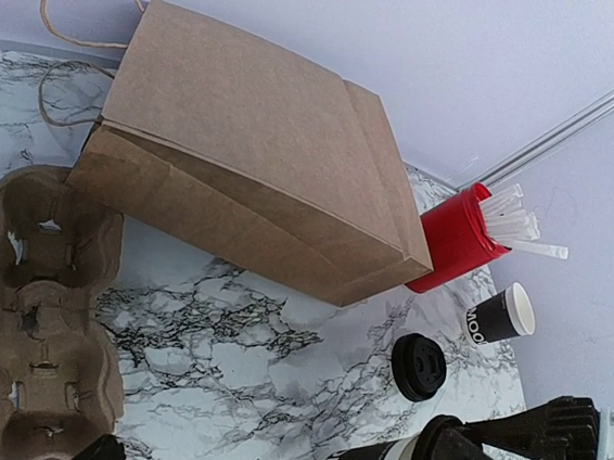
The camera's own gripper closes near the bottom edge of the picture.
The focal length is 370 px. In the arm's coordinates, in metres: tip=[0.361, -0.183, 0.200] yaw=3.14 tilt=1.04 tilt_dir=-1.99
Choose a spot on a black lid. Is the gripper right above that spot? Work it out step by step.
Black lid: at (418, 362)
Spot straight below the gripper: (131, 441)
Error right in the picture ~ 0.323 m
Error up in the picture ~ 0.090 m
Picture right, in the arm's axes = (cos(yaw), sin(yaw)) = (cos(3.14), sin(3.14)) = (-1.000, 0.002)
Picture up, in the arm's axes = (-sin(yaw), cos(yaw)) = (-0.002, -1.000)
Move = error right * picture right + error up * picture up = 0.323 * (-1.000, 0.002) + 0.090 * (-0.002, -1.000) = (-0.323, -0.089) m
Target = tip + move = (0.361, -0.183) + (-0.323, -0.089) = (0.038, -0.272) m
Distance to move = sqrt((-0.323)**2 + (-0.089)**2) = 0.335 m
Lined up (within 0.02 m)? 0.335 >= 0.02, so no
